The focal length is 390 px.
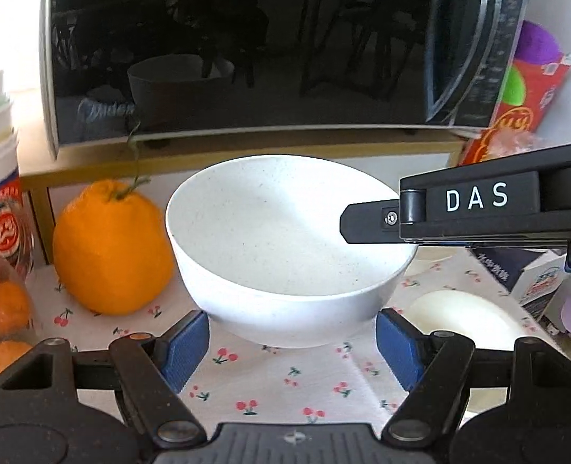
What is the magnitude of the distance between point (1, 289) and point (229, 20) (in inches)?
9.11

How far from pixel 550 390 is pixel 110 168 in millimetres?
338

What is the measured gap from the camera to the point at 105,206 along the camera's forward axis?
0.245 m

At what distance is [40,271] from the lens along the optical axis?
11.32 inches

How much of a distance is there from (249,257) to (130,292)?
0.123 m

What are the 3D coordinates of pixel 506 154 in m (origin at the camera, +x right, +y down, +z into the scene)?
(0.374, -0.130, 0.581)

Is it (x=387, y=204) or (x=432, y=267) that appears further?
(x=432, y=267)

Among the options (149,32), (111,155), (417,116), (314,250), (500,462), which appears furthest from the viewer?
(417,116)

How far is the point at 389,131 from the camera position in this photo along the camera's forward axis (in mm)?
448

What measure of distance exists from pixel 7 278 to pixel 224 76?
0.668ft

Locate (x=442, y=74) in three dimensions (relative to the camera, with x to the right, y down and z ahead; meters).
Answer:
(0.152, -0.153, 0.338)

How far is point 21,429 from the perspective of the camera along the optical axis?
0.170ft

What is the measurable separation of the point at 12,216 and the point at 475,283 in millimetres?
422

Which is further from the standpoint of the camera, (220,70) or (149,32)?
(220,70)

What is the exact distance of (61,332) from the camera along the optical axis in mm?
250

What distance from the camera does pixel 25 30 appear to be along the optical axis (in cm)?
33.1

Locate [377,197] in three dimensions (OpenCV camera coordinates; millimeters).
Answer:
(46, -17, 192)

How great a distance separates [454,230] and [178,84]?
0.721 feet

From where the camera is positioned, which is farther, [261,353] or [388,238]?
[261,353]

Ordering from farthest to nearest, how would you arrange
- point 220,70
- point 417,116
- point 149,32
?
point 417,116, point 220,70, point 149,32

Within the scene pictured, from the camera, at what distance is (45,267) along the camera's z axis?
295 mm

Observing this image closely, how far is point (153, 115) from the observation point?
0.258 metres

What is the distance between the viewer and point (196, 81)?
0.258 metres
